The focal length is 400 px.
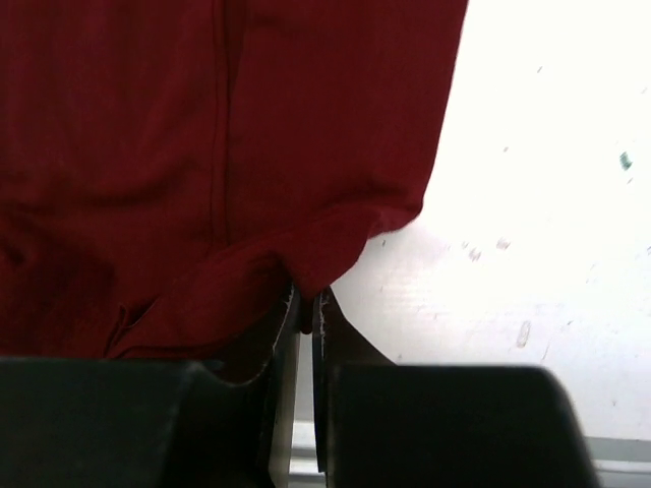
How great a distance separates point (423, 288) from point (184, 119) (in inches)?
5.78

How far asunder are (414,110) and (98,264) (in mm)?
175

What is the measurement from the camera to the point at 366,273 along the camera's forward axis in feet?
0.682

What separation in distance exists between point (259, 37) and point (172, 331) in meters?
0.145

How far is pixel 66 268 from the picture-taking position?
20.1 cm

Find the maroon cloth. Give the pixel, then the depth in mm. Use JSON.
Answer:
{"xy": [204, 133], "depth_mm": 193}

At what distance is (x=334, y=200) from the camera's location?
194 millimetres

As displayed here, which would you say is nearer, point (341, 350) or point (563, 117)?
point (341, 350)

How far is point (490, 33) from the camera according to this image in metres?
0.190

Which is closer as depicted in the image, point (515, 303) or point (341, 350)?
point (341, 350)

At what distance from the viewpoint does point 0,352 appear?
18.3cm

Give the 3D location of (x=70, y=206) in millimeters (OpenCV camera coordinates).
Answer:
(-128, -22, 197)

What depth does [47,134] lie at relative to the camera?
7.62 inches

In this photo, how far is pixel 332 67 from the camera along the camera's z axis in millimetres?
186

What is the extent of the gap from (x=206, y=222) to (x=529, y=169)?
0.539 ft

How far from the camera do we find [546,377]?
0.114 ft

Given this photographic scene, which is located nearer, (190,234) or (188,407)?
(188,407)

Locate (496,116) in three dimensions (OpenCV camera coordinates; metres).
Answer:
(0.085, -0.066, 0.196)
